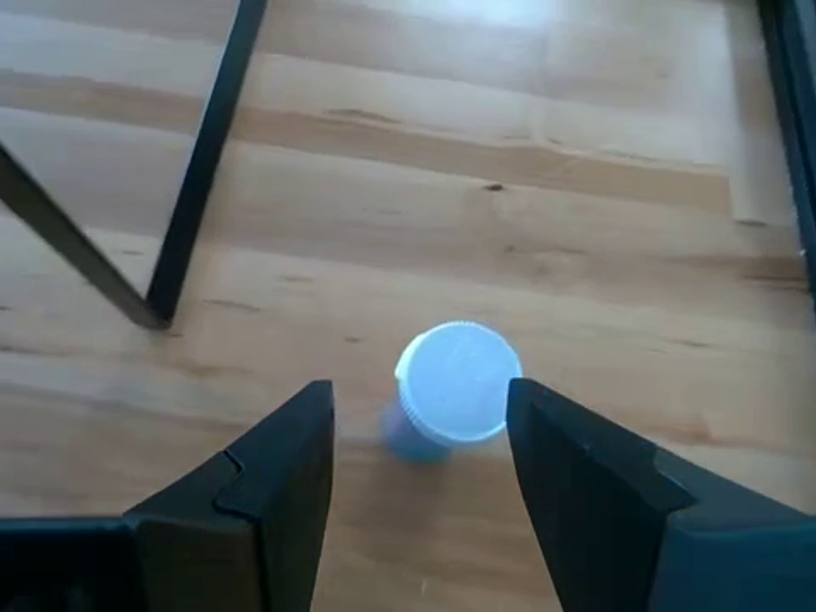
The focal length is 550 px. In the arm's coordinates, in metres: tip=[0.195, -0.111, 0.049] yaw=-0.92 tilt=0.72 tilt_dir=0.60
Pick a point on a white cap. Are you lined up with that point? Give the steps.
White cap: at (458, 383)
Going straight down, the gripper lands at: (428, 404)
Offset right in the image ≈ 0.006 m
Offset up in the image ≈ 0.005 m
Image right, in the arm's axes = (cos(yaw), sin(yaw)) = (cos(-0.92), sin(-0.92)) = (0.606, -0.796)
Image up, in the arm's axes = (-sin(yaw), cos(yaw)) = (0.796, 0.606)
Move = offset right × image right + offset up × image up = 0.006 × (0.606, -0.796) + 0.005 × (0.796, 0.606) = (0.008, -0.002) m
Target = tip + move = (0.195, -0.111) + (0.008, -0.002) = (0.203, -0.113) m
Distance to move = √(0.008² + (-0.002)²) = 0.008 m
Lined up (within 0.02 m)? 0.008 < 0.02, so yes
